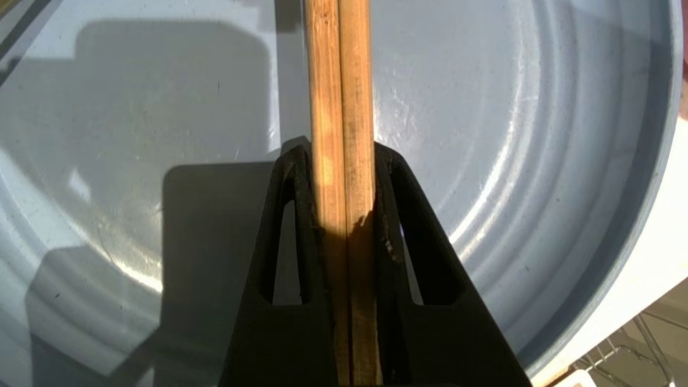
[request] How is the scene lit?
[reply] Bright light with strong, dark shadows
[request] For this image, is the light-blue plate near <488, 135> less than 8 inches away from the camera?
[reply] yep
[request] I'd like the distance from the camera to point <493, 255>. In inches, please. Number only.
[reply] 5.7
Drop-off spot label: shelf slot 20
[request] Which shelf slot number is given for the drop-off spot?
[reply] The drop-off spot is shelf slot 20.
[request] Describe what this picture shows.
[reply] A black gripper holds a pair of light wooden sticks over a large, round, grey-blue dish with raised rings, with part of a wire rack at the lower right.
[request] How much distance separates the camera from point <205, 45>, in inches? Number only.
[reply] 5.2
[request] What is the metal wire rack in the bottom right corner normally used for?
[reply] Holding or drying items
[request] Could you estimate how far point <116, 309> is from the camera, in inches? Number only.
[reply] 5.0
